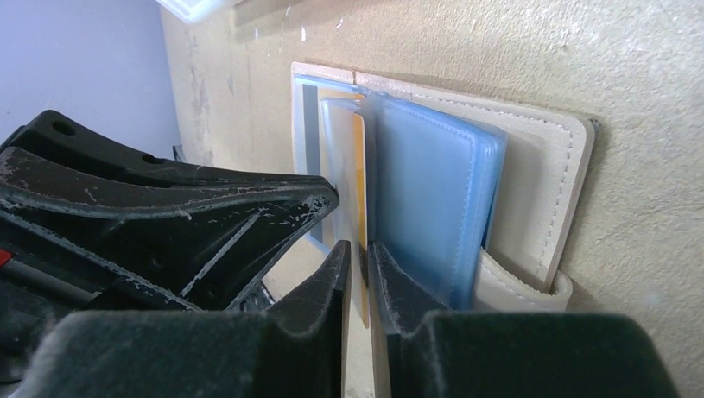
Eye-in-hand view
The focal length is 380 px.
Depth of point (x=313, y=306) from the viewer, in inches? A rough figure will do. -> 3 inches.
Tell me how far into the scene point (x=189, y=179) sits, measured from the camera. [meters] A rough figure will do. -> I'd say 0.16 meters.
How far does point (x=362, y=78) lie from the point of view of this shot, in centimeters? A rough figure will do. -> That's 16 centimeters.
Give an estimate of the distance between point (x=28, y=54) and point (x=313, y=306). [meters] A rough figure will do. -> Looks like 0.66 meters.
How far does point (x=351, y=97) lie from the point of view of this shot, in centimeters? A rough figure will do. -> Depth: 16 centimeters.
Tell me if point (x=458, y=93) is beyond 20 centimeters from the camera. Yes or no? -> no
